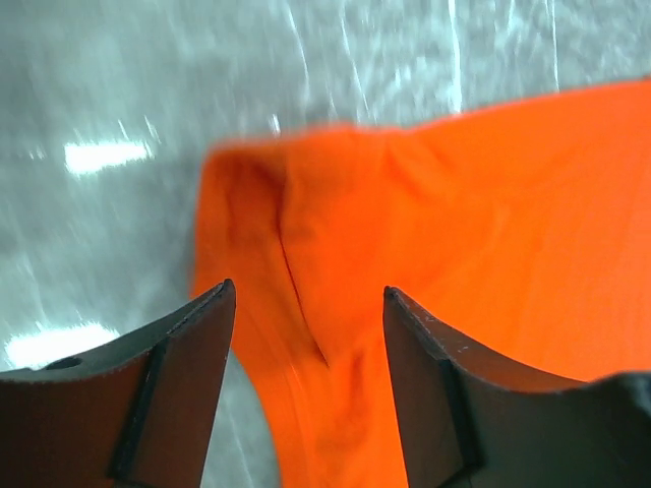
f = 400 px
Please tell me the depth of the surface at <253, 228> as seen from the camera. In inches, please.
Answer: 9.6in
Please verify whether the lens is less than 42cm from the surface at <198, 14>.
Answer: yes
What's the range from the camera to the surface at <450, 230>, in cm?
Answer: 30.6cm
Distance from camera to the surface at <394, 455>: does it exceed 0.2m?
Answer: yes
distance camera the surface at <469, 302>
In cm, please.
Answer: 33.1cm
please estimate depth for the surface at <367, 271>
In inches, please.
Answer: 11.1in
